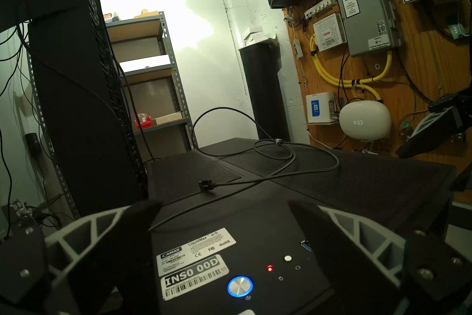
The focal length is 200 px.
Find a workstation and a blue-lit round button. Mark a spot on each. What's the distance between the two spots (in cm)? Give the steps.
Workstation: at (257, 151), depth ≈ 46.9 cm
Blue-lit round button: at (240, 286), depth ≈ 13.0 cm
Offset across the image ≈ 10.9 cm
Depth offset = 46.9 − 13.0 = 33.9 cm
Straight-line distance = √(offset across the image² + depth offset²) = √(10.9² + 33.9²) = 35.6 cm
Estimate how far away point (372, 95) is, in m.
1.011
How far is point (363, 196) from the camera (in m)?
0.195
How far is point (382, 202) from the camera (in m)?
0.176
